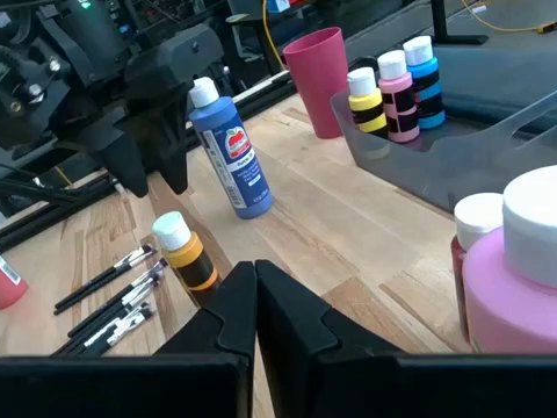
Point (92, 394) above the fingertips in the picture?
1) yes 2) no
2
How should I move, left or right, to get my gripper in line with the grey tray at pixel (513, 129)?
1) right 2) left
1
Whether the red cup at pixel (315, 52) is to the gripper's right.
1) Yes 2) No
1
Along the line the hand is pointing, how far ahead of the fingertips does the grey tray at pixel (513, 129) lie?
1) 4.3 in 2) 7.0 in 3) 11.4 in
2
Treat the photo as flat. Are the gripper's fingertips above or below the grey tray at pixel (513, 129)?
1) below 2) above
1
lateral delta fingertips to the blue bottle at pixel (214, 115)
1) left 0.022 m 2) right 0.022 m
1
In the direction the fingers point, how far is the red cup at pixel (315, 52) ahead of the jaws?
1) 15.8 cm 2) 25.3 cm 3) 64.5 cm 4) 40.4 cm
4
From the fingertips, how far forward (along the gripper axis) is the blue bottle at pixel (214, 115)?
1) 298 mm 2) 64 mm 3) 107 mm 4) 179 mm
1
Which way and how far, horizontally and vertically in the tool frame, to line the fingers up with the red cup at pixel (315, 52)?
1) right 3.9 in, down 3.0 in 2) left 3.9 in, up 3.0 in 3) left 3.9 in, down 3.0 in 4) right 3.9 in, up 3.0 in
4
